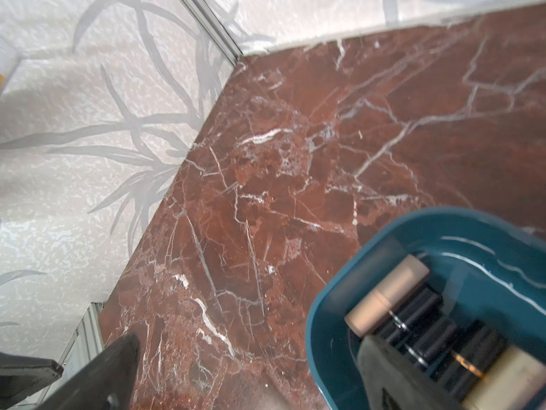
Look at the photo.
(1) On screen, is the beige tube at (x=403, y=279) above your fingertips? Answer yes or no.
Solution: yes
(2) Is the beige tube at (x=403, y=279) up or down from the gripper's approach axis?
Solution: down
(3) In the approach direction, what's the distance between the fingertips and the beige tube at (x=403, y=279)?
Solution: ~10 centimetres
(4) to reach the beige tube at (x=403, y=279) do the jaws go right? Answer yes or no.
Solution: yes
